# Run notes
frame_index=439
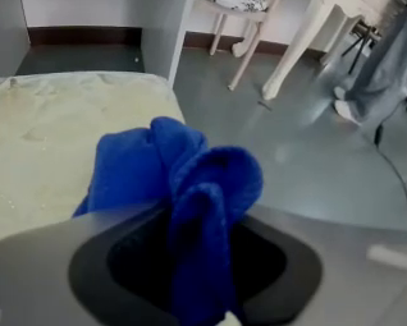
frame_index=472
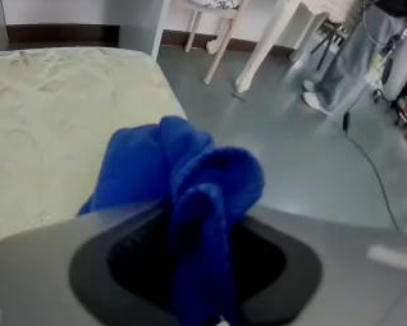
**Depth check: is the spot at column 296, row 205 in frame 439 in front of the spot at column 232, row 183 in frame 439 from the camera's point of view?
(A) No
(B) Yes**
A

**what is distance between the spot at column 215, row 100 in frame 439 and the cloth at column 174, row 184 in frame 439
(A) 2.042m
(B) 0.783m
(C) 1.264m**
B

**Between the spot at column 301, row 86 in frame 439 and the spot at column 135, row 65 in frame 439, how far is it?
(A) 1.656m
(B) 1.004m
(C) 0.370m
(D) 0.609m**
B

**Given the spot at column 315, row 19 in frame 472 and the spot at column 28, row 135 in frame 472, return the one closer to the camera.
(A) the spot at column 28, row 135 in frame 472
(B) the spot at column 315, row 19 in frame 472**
A

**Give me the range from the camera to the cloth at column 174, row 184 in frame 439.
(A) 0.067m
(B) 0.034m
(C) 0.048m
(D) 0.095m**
D

